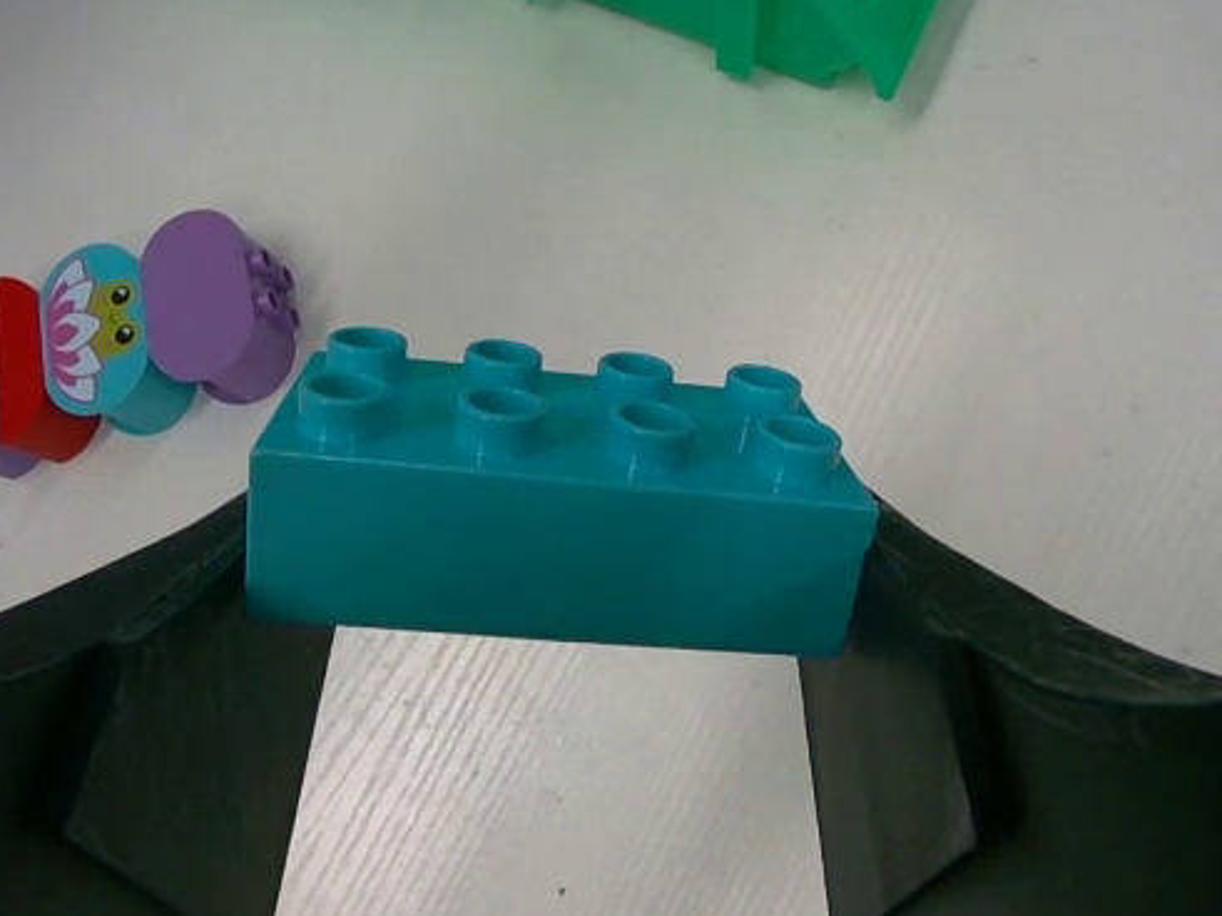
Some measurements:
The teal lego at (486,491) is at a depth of 10 cm.
